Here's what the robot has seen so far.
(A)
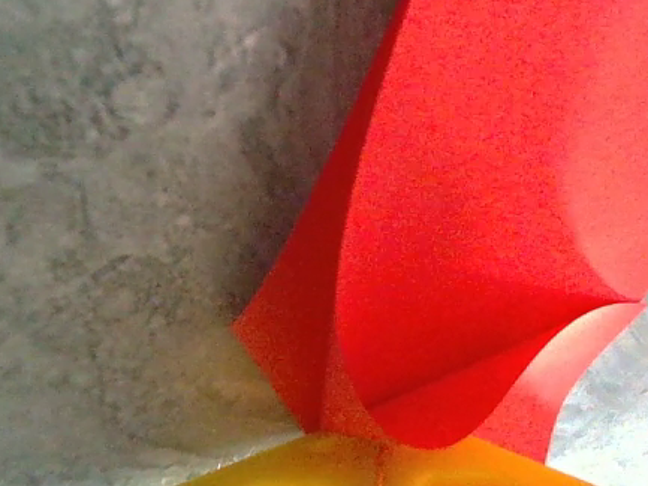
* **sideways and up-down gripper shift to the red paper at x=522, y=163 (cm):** 1.7 right, then 4.8 up
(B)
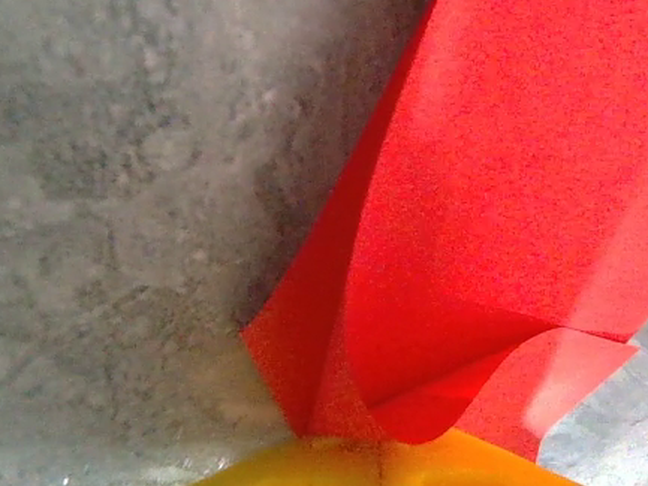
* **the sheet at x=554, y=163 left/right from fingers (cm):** 2.3 right
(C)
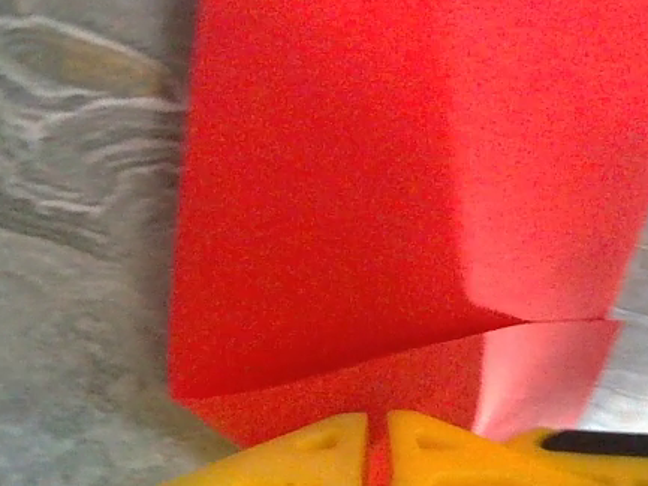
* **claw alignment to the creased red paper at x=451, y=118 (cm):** 1.1 right, then 4.9 up
